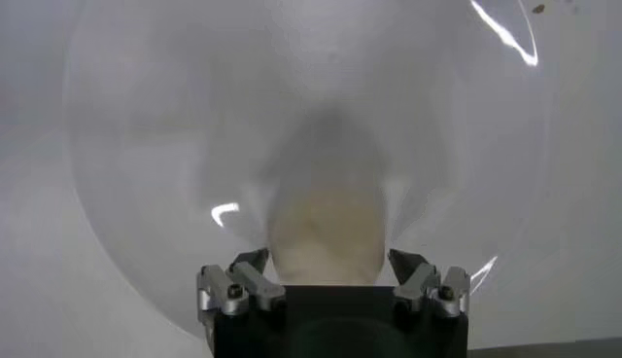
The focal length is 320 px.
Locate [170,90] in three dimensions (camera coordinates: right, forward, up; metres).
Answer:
(-0.096, 0.211, 0.060)

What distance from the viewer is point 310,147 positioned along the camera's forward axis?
0.23m

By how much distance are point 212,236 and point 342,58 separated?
0.514 ft

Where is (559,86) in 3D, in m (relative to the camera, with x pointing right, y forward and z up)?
(0.191, 0.247, 0.074)

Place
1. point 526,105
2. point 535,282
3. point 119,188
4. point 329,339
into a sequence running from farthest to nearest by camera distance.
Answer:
point 535,282, point 526,105, point 119,188, point 329,339

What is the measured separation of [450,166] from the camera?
0.24 metres

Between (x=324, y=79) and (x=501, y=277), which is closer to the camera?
(x=324, y=79)

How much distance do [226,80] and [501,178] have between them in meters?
0.22

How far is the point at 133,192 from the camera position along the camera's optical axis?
213 millimetres

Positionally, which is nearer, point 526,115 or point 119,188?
point 119,188

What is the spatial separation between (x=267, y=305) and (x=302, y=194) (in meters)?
0.12

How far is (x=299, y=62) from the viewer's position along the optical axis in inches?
8.71

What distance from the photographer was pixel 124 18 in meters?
0.19

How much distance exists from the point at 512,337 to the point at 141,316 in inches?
11.83

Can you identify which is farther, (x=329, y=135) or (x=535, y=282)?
(x=535, y=282)

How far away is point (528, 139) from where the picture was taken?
0.24m

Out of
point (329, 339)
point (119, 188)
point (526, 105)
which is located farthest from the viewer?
point (526, 105)

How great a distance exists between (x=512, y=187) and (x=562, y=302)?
11.5cm

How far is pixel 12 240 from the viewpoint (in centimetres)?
21.5

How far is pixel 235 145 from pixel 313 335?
0.14 metres

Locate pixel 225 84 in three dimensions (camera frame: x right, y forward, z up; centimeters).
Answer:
(-6.1, 21.7, 6.6)

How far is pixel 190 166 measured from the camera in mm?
221

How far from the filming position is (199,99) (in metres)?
0.22
